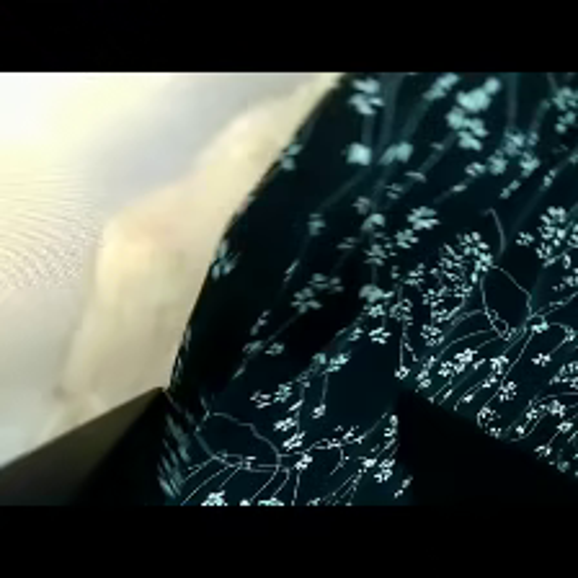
**Question:** Estimate the depth separation of the surface at (70, 359) relative to the surface at (34, 153). In inches, please.
**Answer:** 1.2in.

**Question:** In terms of distance to the camera, which is greater: the surface at (65, 411) or the surface at (171, 127)?
**Answer:** The surface at (65, 411).

**Question:** Find the distance between the surface at (171, 189) and the camera. In inches, please.
**Answer:** 5.0in.

**Question:** What's the as-the-crow-flies distance from the surface at (107, 316) to the surface at (70, 359)? In inches, please.
**Answer:** 0.5in.

**Question:** Let me know the depth of the surface at (63, 341). In inches, please.
**Answer:** 5.4in.

**Question:** What distance is the surface at (107, 316) from the camera at? In inches, please.
**Answer:** 5.4in.

